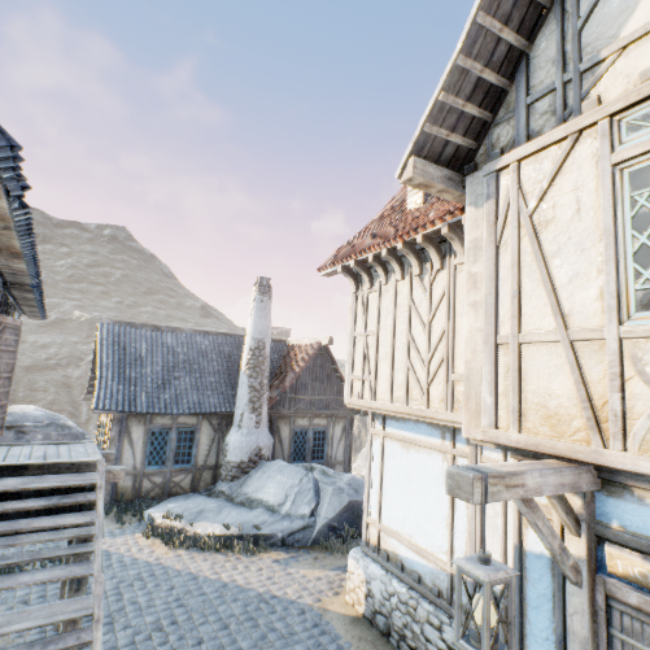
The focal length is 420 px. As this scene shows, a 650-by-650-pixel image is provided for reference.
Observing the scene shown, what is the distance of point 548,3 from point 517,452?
4.70 metres

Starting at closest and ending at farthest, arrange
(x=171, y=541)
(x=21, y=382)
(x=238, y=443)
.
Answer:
(x=171, y=541) < (x=238, y=443) < (x=21, y=382)

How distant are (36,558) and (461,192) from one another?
6.80 m

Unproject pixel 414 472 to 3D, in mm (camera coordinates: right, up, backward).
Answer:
(1668, -2711, -7697)

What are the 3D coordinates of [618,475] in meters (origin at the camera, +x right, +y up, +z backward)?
(2.31, -1.18, -3.24)

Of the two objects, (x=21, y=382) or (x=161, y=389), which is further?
(x=21, y=382)

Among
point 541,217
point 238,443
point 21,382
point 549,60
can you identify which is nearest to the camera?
point 541,217

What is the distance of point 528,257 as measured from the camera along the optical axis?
399cm

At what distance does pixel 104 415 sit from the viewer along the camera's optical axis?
1544 centimetres

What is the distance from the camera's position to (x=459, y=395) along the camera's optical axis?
6.14 m

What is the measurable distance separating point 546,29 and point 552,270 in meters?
2.77

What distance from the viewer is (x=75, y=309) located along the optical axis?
71062 millimetres

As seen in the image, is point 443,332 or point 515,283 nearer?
point 515,283

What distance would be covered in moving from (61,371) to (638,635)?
2211 inches

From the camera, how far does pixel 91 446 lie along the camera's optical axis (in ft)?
24.8

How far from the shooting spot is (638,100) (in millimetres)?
3178

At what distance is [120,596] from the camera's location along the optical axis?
8.54 m

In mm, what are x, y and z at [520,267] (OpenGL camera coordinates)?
(1959, 573, -4060)

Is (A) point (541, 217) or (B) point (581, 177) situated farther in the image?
(A) point (541, 217)

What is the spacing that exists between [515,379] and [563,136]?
231cm

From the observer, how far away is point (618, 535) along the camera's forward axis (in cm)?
322

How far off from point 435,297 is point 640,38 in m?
4.06

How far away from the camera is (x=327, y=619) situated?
809cm
